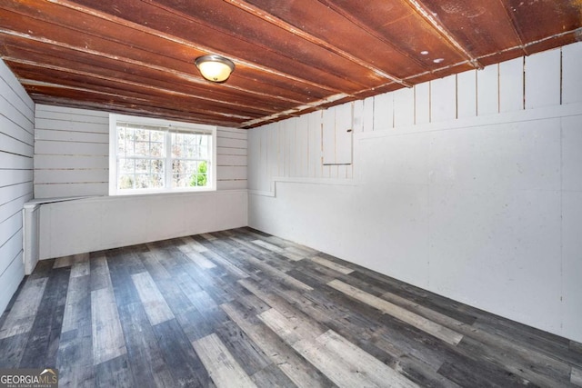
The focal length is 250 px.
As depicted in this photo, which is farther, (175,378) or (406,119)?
(406,119)

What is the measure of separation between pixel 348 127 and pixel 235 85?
1664mm

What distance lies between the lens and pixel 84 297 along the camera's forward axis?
8.71ft

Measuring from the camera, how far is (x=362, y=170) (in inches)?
136

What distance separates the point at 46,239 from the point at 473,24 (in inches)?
221

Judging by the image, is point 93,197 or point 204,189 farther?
point 204,189

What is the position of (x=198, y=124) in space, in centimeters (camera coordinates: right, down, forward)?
(-188, -141, 518)

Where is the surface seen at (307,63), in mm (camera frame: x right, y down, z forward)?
(153, -1194, 2314)

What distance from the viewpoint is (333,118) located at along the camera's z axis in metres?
3.89

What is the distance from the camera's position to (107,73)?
2535 mm

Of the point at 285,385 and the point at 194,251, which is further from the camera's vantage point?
the point at 194,251

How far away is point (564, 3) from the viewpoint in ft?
4.94

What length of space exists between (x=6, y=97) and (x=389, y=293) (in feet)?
14.1

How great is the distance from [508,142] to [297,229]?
3.22m

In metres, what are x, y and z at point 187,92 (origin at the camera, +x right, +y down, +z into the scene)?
(-1.30, -1.28, 3.19)

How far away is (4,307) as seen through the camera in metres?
2.37

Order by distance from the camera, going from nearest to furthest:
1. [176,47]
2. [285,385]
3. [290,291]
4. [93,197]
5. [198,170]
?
[285,385] → [176,47] → [290,291] → [93,197] → [198,170]

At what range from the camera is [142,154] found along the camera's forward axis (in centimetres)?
467

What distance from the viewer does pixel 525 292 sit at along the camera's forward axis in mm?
2229

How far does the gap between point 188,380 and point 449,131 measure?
3109mm

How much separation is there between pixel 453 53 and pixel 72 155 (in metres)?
5.20

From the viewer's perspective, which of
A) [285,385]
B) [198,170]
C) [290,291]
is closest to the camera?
[285,385]

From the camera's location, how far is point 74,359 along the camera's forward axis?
5.84 feet
